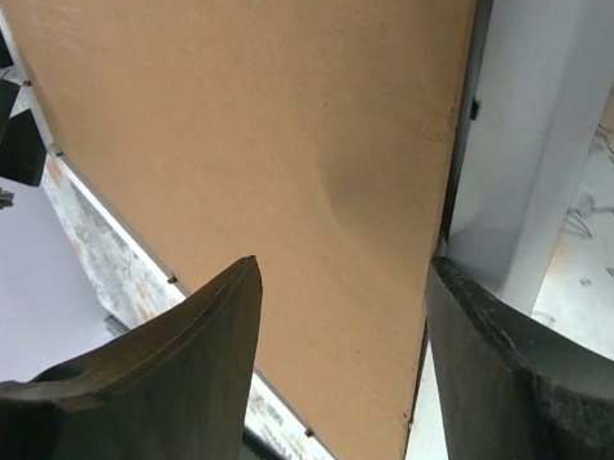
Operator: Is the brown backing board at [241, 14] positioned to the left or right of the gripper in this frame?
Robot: left
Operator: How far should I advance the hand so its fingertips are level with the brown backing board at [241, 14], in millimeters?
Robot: 74
